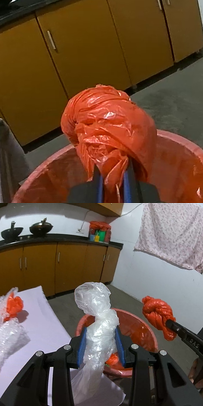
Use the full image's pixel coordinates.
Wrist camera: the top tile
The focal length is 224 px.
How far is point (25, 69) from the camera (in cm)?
110.4
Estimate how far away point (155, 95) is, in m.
1.419
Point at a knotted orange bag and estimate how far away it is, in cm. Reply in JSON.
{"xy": [110, 129], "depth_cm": 11.3}
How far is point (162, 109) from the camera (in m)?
1.272
